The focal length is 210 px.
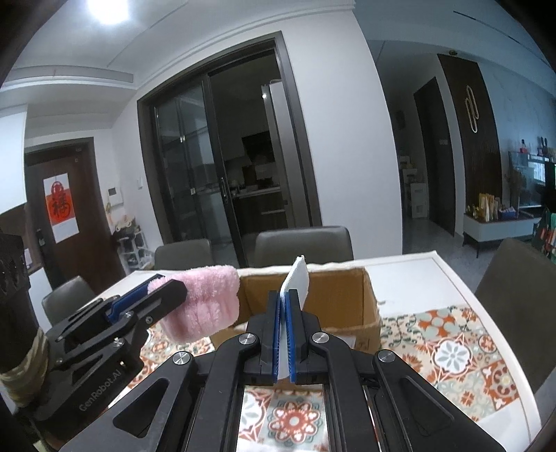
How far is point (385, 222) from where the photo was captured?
1365 mm

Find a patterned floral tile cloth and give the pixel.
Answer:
(452, 355)

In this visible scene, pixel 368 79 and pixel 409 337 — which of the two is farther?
pixel 368 79

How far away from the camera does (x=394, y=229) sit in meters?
1.367

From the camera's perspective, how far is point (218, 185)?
1691 mm

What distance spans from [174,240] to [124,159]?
3.552ft

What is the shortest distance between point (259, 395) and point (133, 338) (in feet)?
0.964

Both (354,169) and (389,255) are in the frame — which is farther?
(389,255)

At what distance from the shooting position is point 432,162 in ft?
8.070

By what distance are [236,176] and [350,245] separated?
3470mm

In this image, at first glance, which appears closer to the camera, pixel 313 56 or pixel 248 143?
pixel 313 56

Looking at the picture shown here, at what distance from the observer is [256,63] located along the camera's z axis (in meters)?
1.427

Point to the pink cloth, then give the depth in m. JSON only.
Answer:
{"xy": [205, 306], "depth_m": 0.156}

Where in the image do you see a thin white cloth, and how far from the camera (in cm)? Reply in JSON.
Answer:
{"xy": [297, 282], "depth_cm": 13.9}

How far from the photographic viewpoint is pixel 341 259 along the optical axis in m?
0.701

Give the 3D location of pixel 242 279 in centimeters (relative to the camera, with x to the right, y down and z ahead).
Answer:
(-7.2, 7.3, 39.0)

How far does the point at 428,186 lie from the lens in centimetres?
276.4

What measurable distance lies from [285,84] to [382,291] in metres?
1.414

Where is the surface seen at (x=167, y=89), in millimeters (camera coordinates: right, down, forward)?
(-1057, -1391, 1415)

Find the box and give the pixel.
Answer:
(365,299)

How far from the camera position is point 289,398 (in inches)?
10.61
